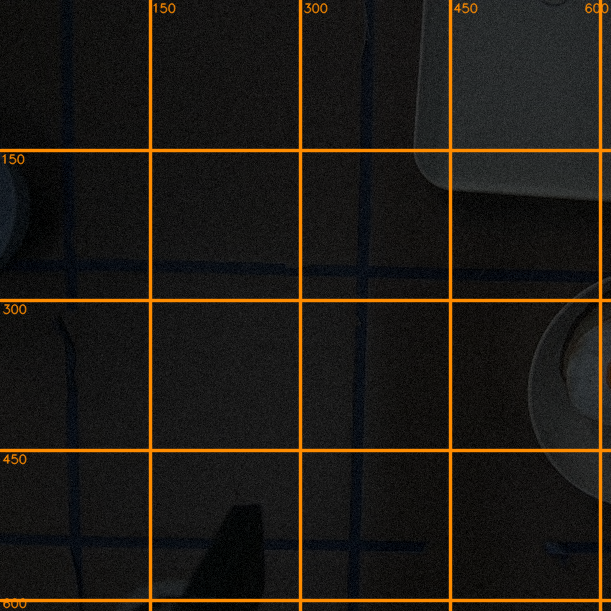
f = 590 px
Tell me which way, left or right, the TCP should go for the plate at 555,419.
Easy: right.

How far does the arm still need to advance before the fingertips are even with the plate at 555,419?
I'd say 0.333 m.

